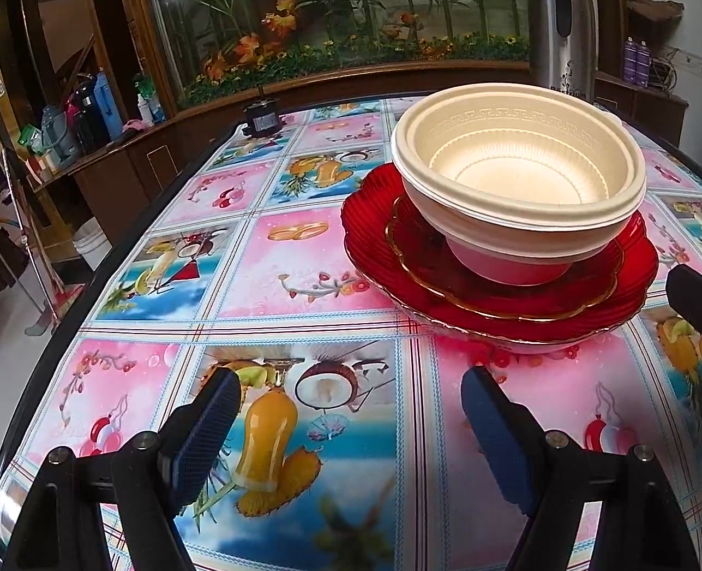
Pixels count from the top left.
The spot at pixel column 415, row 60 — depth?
109.0 centimetres
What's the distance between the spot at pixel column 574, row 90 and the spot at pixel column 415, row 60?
89.0 centimetres
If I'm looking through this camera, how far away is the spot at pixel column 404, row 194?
24.1 centimetres
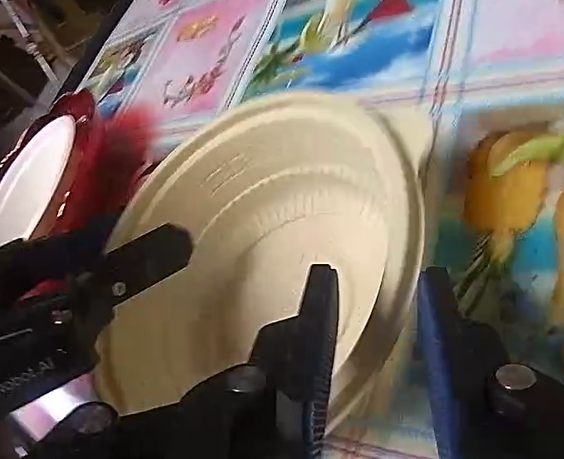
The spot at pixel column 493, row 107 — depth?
19.3 centimetres
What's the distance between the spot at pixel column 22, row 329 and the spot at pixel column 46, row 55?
247.6 centimetres
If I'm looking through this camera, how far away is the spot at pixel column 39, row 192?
37.8 centimetres
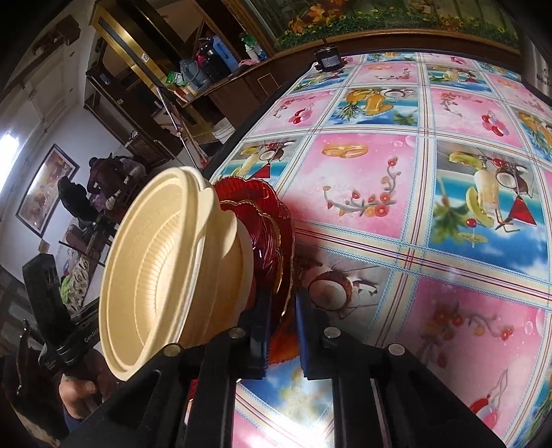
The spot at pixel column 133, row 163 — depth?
255.2 centimetres
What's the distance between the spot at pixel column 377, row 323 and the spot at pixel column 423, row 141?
18.5 centimetres
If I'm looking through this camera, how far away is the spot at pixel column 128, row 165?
246.0 centimetres
